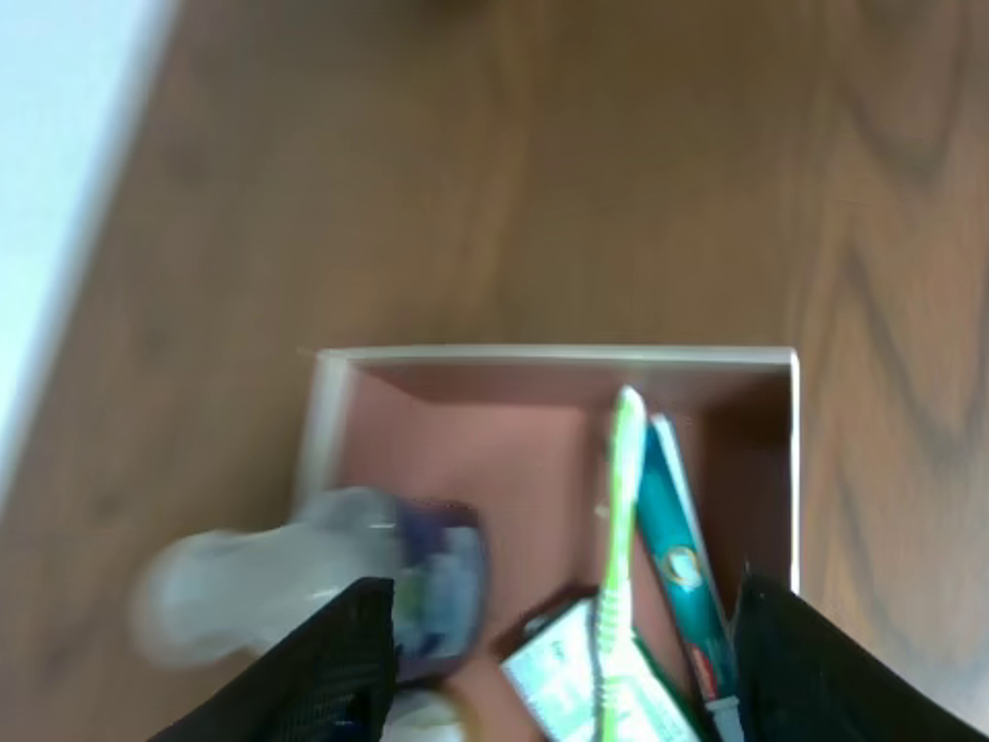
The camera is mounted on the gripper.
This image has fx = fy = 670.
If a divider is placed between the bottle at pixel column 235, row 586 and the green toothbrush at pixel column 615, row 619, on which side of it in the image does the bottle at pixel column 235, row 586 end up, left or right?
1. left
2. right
1
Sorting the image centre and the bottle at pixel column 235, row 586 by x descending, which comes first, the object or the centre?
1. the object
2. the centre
2
